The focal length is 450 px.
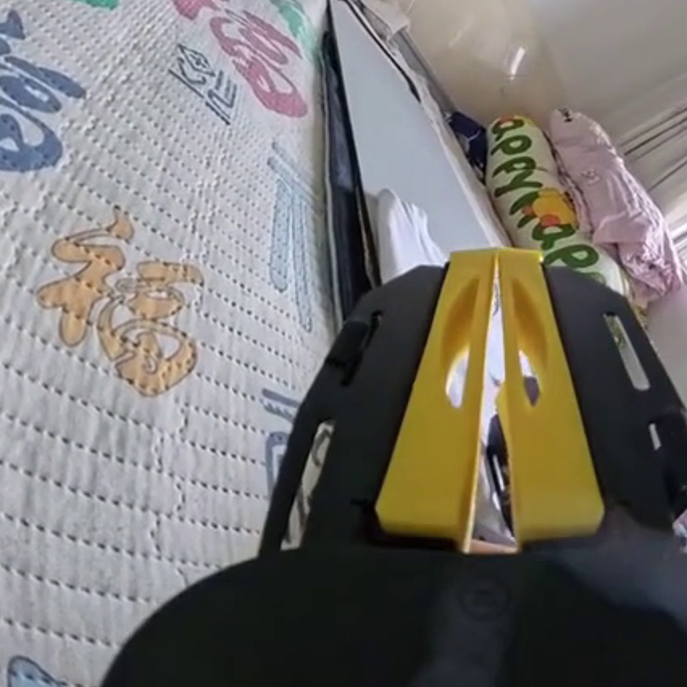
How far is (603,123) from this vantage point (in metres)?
3.290

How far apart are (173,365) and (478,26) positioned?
11.357 feet

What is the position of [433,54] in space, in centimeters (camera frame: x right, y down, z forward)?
(54.5, -207.7, 281.2)

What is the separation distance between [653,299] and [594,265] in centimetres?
87.1

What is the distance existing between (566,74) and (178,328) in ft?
13.210

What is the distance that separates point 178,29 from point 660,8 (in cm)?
412.7

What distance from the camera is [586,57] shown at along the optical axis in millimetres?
2900

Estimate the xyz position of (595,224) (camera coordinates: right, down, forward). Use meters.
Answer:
(1.406, -0.643, 2.215)

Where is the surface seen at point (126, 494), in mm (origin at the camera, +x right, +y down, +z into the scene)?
(-123, 85, 244)

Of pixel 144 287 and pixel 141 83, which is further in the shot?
pixel 141 83

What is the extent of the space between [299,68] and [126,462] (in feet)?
2.736

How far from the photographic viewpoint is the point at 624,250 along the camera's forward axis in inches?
86.35

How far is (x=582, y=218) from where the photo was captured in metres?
2.314

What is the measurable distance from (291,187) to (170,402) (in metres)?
0.364

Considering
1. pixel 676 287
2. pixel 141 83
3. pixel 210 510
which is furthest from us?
pixel 676 287

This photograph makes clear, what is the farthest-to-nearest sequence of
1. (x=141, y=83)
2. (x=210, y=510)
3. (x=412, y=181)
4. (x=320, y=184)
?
(x=412, y=181)
(x=320, y=184)
(x=141, y=83)
(x=210, y=510)

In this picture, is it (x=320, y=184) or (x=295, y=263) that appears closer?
(x=295, y=263)

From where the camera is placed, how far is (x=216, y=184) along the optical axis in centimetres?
43.5

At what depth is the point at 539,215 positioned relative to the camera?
2.413m

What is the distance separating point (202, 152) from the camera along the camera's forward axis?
43.6 cm

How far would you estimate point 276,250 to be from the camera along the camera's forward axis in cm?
47.0

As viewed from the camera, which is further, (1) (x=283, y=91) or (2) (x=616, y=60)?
(2) (x=616, y=60)

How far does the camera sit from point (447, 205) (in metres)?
1.227
